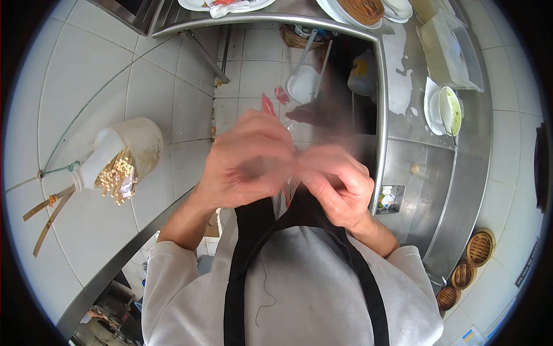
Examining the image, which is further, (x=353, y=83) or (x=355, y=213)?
(x=353, y=83)

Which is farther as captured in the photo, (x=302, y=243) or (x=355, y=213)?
(x=302, y=243)

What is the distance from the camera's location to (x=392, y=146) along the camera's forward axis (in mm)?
729

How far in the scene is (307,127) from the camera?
125.3 centimetres

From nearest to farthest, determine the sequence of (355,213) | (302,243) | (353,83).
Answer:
(355,213) → (302,243) → (353,83)

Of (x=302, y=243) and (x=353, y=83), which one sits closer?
(x=302, y=243)

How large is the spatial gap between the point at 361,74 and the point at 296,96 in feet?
1.85

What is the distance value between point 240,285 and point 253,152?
0.14 meters

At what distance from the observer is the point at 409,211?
0.79 metres

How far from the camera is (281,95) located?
1.20m

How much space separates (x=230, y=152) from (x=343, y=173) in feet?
0.37

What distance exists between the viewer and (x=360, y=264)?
0.19 m

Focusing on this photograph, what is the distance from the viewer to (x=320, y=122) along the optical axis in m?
1.15

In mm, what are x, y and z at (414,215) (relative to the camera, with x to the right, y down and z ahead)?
(797, 282, 786)

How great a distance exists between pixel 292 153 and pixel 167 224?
0.25m

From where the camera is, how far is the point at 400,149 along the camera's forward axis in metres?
0.72

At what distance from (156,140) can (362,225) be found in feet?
1.50

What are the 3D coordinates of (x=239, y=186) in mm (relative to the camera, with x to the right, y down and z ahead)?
(-39, 20, 177)

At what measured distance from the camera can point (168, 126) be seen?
624mm

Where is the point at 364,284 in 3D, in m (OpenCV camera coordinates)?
(0.102, 0.139, 0.160)

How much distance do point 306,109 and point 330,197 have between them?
112.4 centimetres

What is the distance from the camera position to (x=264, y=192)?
17.2 cm

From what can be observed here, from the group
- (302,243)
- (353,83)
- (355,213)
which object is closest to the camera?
(355,213)
